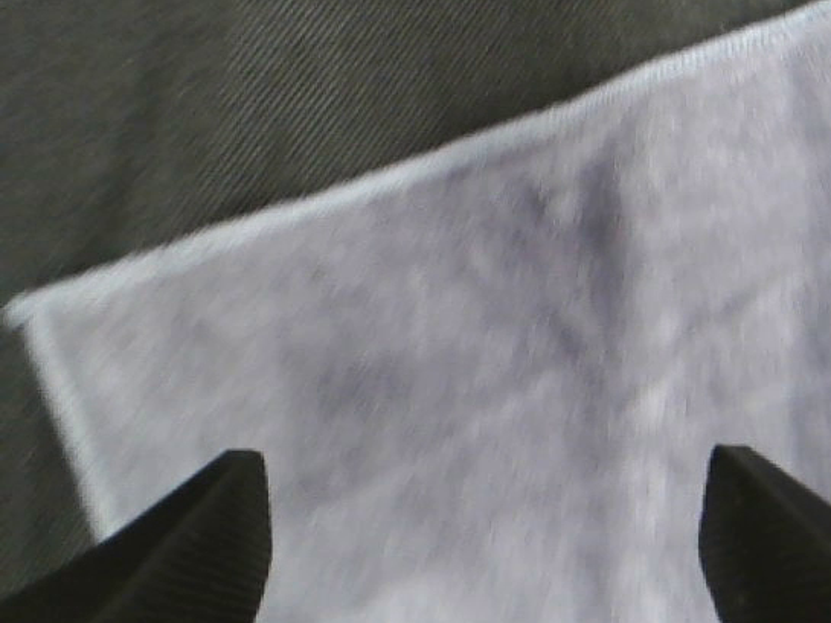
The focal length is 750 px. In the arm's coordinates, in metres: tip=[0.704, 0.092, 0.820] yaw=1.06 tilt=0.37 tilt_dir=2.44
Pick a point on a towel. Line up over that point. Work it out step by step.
Towel: at (580, 370)
Where the gripper would land: (457, 430)
Error right in the image ~ 0.032 m
Error up in the image ~ 0.015 m
Image right, in the arm's axes = (cos(yaw), sin(yaw)) = (cos(1.06), sin(1.06)) = (0.489, 0.872)
Image up, in the arm's axes = (-sin(yaw), cos(yaw)) = (-0.872, 0.489)
Move = error right * image right + error up * image up = 0.032 * (0.489, 0.872) + 0.015 * (-0.872, 0.489) = (0.003, 0.035) m
New position = tip + move = (0.704, 0.092) + (0.003, 0.035) = (0.707, 0.127) m
Length of the move = sqrt(0.003**2 + 0.035**2) = 0.035 m
Lined up to begin with (within 0.02 m)? 0.035 >= 0.02, so no
